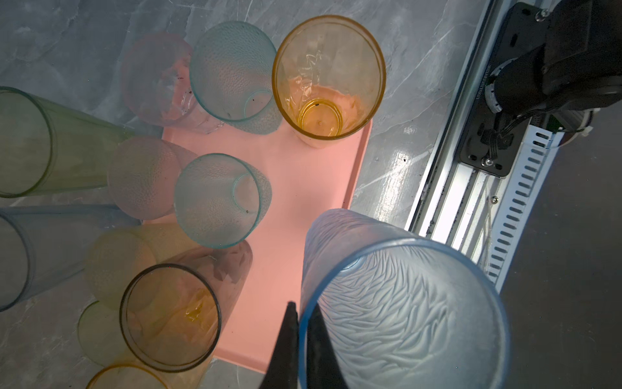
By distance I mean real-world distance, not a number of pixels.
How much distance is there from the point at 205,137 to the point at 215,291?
21.0cm

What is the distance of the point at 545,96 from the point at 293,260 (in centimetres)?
31.8

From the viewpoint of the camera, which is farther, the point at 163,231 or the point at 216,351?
the point at 216,351

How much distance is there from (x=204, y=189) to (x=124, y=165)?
0.090 m

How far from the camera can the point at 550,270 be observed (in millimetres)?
300

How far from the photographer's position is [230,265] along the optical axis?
0.218m

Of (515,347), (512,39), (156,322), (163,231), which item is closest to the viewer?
(156,322)

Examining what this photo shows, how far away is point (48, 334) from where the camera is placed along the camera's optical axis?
0.334m

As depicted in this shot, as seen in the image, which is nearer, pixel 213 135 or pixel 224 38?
pixel 224 38

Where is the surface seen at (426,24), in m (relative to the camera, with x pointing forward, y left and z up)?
(0.290, -0.163, 0.208)

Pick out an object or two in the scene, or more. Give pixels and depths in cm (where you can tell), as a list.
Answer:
- tray (303, 175): 30.4 cm
- amber tumbler (328, 77)

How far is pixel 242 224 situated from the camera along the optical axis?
0.635 feet

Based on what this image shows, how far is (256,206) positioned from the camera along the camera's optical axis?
0.192m

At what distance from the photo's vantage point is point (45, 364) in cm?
33.7

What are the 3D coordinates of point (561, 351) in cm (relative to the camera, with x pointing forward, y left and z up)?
(30.4, -35.9, -20.9)

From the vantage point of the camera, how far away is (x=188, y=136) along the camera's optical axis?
0.307 metres

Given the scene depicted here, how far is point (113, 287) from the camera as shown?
219 mm

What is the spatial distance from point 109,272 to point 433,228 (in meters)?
0.387
